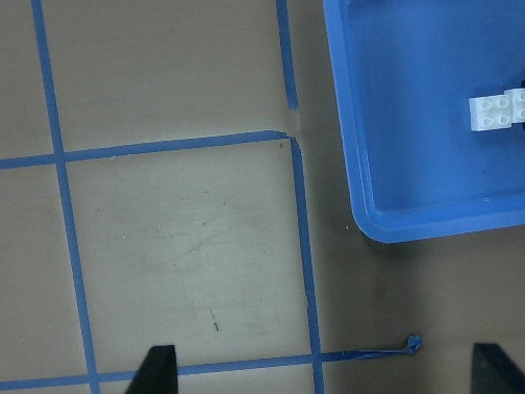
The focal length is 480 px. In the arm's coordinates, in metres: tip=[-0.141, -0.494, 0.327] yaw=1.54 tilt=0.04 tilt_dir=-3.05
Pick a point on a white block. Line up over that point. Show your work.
White block: pixel (489, 111)
Going straight down, the gripper lands at: (306, 209)
Offset right in the image ~ 0.176 m
Offset up in the image ~ 0.094 m
Image right, in the arm's axes = (cos(yaw), sin(yaw)) = (cos(1.54), sin(1.54)) = (0.031, 1.000)
Image up, in the arm's axes = (-sin(yaw), cos(yaw)) = (-1.000, 0.031)
Move = offset right * image right + offset up * image up = 0.176 * (0.031, 1.000) + 0.094 * (-1.000, 0.031) = (-0.089, 0.179) m
Target = tip + move = (-0.141, -0.494) + (-0.089, 0.179) = (-0.230, -0.315) m
Distance to move = sqrt((-0.089)**2 + 0.179**2) = 0.200 m
Lined up to begin with (within 0.02 m)? 0.200 >= 0.02, so no
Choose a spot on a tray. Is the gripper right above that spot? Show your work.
Tray: pixel (440, 27)
Going straight down, the gripper lands at: (306, 209)
Offset right in the image ~ 0.135 m
Offset up in the image ~ 0.177 m
Image right, in the arm's axes = (cos(yaw), sin(yaw)) = (cos(1.54), sin(1.54)) = (0.031, 1.000)
Image up, in the arm's axes = (-sin(yaw), cos(yaw)) = (-1.000, 0.031)
Move = offset right * image right + offset up * image up = 0.135 * (0.031, 1.000) + 0.177 * (-1.000, 0.031) = (-0.173, 0.140) m
Target = tip + move = (-0.141, -0.494) + (-0.173, 0.140) = (-0.314, -0.354) m
Distance to move = sqrt((-0.173)**2 + 0.140**2) = 0.223 m
Lined up (within 0.02 m)? 0.223 >= 0.02, so no
